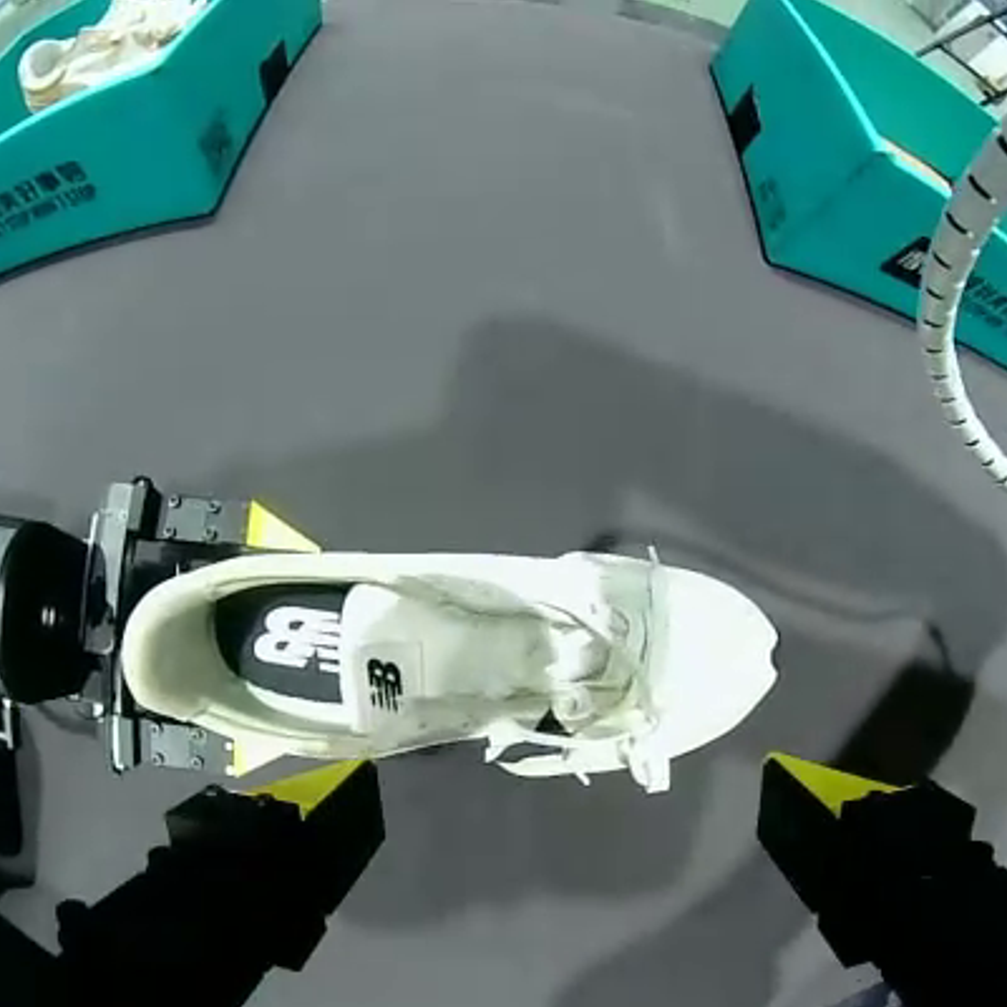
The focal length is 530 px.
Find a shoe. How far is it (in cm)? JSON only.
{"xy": [461, 660], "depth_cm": 19.0}
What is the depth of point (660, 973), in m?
0.280
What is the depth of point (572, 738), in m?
0.206
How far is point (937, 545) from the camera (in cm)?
35.3
